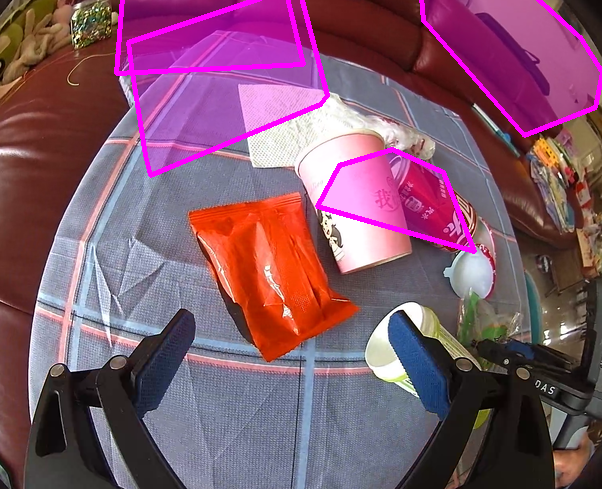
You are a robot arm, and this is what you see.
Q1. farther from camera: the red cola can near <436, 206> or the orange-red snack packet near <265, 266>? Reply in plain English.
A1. My answer is the red cola can.

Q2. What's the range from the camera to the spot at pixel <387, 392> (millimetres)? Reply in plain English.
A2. It's about 153 millimetres away.

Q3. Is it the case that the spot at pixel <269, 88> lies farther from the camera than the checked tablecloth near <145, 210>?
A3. yep

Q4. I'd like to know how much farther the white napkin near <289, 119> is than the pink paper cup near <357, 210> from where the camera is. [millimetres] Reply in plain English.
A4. Estimated 93 millimetres.

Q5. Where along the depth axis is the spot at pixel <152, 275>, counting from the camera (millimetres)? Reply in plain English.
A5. 139 millimetres or so.

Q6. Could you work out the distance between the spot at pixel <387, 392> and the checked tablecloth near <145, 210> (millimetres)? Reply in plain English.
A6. Roughly 227 millimetres in a straight line.

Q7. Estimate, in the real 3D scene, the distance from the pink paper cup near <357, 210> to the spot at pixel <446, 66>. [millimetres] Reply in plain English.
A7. About 1085 millimetres.

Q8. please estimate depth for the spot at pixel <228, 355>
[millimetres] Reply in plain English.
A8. Its depth is about 135 millimetres.

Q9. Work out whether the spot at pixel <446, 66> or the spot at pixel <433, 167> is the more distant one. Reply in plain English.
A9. The spot at pixel <446, 66> is farther.

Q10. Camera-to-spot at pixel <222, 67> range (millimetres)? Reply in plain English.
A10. Roughly 258 millimetres from the viewpoint.

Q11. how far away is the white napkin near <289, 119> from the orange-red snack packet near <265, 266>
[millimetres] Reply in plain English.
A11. roughly 172 millimetres

